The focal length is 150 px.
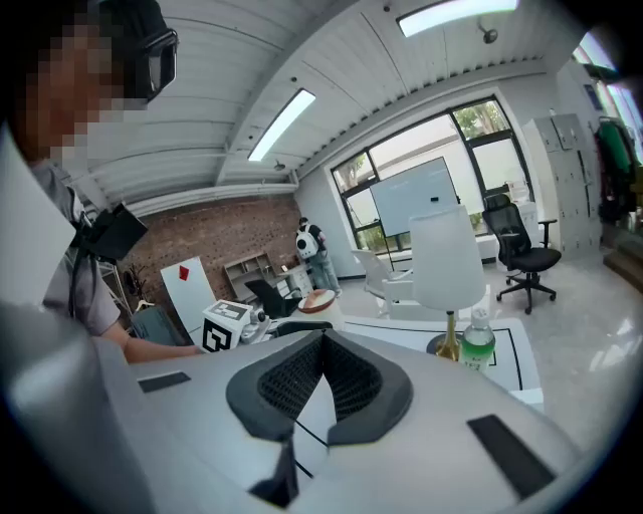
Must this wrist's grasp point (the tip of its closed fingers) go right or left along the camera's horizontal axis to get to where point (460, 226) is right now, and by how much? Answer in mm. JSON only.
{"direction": "right", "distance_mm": 232}

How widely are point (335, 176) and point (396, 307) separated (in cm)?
328.8

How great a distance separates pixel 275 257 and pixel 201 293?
175.3 cm

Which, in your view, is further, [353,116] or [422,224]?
[353,116]

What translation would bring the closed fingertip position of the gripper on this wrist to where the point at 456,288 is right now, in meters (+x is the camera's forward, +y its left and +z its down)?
(0.099, -0.234, 0.002)

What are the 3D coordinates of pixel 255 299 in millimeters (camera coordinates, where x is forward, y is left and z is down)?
(2406, 1140, 735)

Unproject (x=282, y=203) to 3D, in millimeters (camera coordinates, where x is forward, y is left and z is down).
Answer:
(3576, 989, -1322)

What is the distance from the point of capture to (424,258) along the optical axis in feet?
0.794

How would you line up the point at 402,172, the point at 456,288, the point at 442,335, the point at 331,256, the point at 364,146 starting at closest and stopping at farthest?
the point at 456,288 < the point at 442,335 < the point at 402,172 < the point at 364,146 < the point at 331,256

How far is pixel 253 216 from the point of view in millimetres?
2973

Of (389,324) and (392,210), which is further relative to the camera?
(392,210)

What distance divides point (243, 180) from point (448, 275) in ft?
11.830

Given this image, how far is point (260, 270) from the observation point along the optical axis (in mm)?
2798

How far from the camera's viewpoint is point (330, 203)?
3.320 m

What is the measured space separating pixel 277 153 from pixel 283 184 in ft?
2.548

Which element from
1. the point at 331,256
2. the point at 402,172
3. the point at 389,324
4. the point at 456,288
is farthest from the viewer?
the point at 331,256

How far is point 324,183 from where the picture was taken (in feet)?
10.561

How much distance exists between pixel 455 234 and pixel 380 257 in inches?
123.54

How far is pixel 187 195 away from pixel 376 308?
10.974ft

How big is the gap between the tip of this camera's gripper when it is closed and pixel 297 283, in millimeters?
2833

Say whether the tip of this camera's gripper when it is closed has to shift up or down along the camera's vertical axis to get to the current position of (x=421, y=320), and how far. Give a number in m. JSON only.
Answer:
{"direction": "down", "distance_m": 0.289}

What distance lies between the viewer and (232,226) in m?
2.617

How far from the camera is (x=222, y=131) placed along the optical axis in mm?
1372

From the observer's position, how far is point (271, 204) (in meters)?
3.340

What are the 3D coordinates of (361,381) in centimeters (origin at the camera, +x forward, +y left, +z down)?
(7.7, -2.4, 7.9)

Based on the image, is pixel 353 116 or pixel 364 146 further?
pixel 364 146

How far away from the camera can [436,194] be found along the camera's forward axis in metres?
1.734
